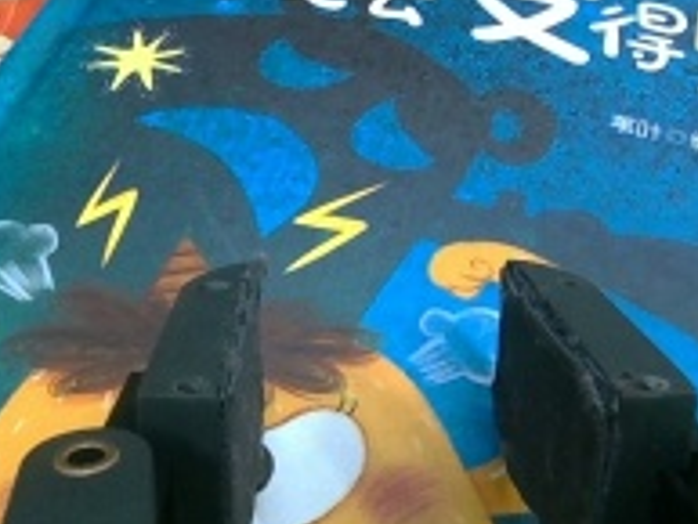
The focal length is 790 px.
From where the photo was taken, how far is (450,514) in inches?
4.04

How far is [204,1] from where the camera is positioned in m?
0.16

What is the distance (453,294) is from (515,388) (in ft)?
0.11

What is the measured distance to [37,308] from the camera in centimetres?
11.8

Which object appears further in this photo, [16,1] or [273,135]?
[16,1]

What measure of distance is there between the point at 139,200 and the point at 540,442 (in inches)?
3.09

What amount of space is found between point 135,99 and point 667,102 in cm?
9.6

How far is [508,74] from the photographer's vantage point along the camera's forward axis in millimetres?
148

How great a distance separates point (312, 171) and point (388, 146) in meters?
0.01

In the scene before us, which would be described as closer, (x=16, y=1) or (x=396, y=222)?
(x=396, y=222)

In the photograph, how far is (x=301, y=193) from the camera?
5.16 inches

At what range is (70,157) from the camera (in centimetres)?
13.5

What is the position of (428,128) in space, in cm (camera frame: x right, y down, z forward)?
(1.4, -2.3, 14.0)

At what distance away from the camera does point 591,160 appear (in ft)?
0.45

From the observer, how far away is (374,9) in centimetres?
15.7

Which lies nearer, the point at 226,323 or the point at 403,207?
the point at 226,323

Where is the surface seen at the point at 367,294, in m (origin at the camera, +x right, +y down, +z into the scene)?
(0.003, 0.005, 0.121)

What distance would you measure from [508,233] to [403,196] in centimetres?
1.8

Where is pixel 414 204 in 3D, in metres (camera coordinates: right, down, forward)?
(0.011, -0.009, 0.130)

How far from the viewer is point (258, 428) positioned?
101 millimetres

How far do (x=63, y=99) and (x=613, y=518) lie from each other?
0.12 metres

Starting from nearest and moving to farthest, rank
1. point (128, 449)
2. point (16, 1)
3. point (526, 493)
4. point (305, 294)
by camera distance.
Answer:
point (128, 449) < point (526, 493) < point (305, 294) < point (16, 1)

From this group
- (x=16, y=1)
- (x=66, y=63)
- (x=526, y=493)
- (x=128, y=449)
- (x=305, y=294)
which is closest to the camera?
(x=128, y=449)
